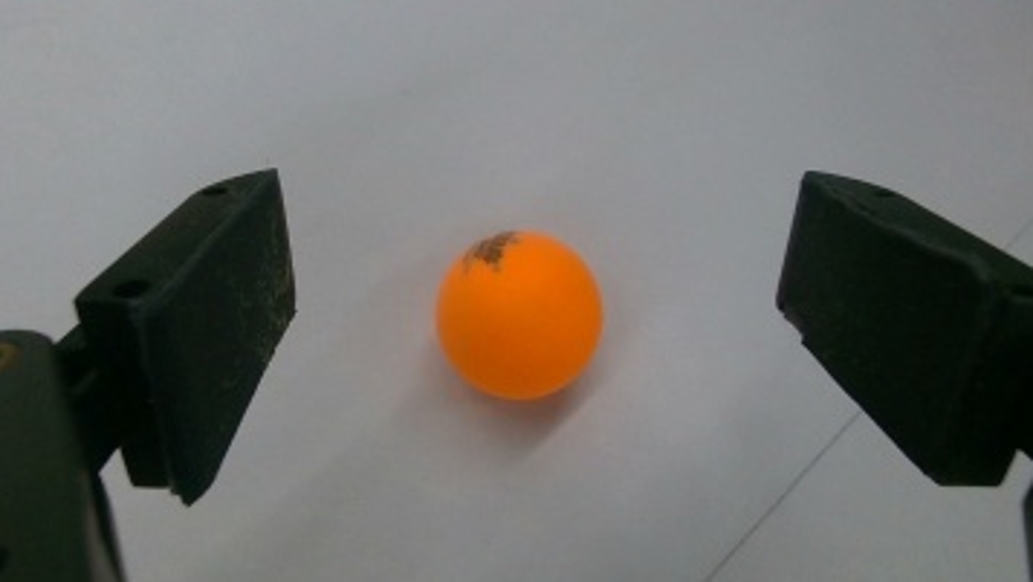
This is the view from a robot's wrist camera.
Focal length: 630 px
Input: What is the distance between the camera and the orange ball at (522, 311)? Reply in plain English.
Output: Judging by eye, the orange ball at (522, 311) is 0.134 meters from the camera.
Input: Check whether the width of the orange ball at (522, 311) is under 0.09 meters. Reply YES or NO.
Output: YES
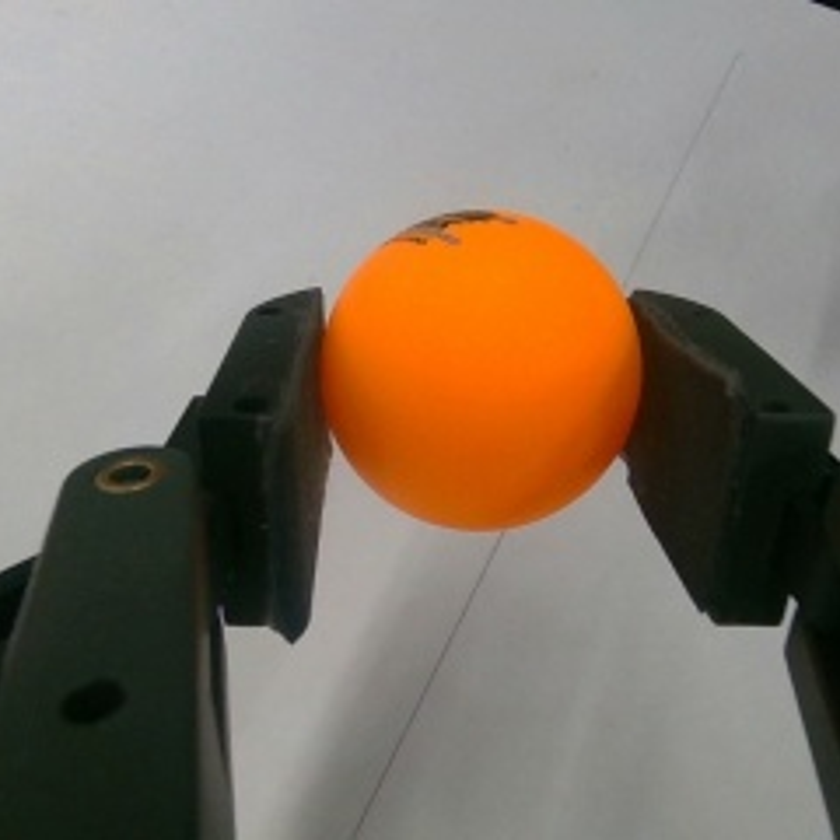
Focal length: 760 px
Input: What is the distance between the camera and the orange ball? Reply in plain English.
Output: Judging by eye, the orange ball is 0.075 meters from the camera.
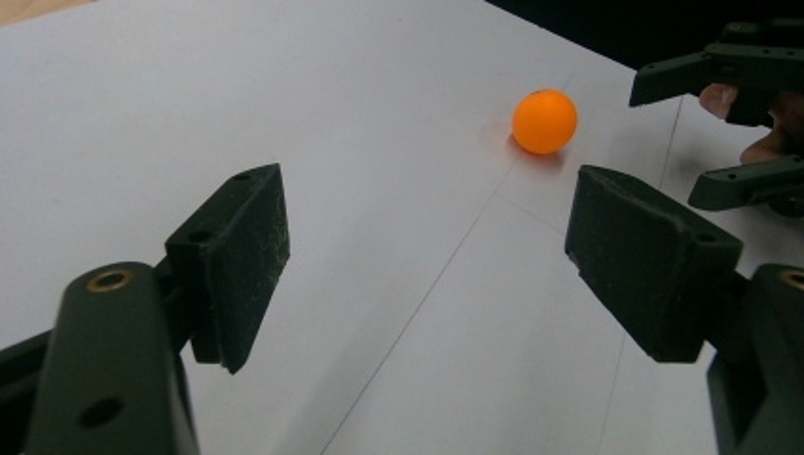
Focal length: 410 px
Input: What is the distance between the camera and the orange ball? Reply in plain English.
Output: Judging by eye, the orange ball is 0.251 meters from the camera.
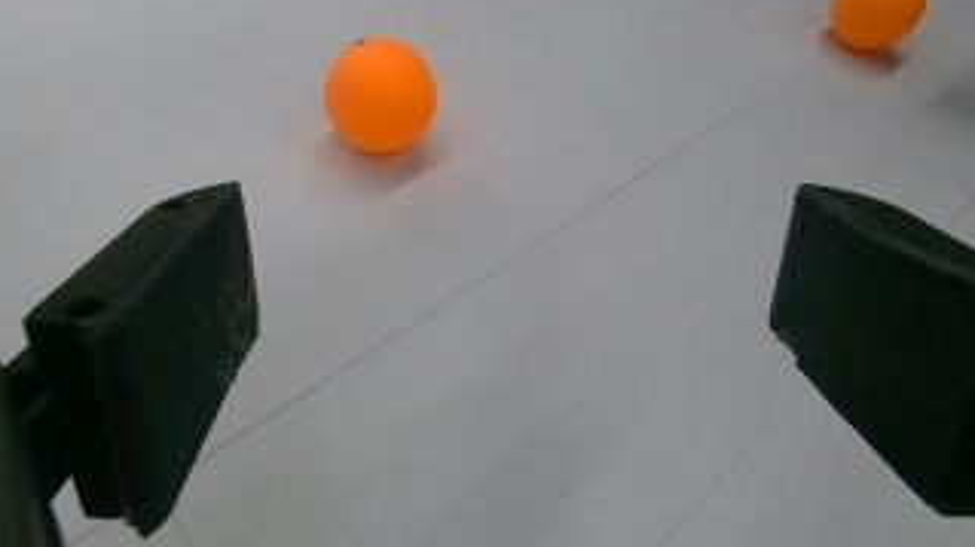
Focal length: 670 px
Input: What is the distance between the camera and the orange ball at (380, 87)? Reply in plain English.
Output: Judging by eye, the orange ball at (380, 87) is 0.222 meters from the camera.
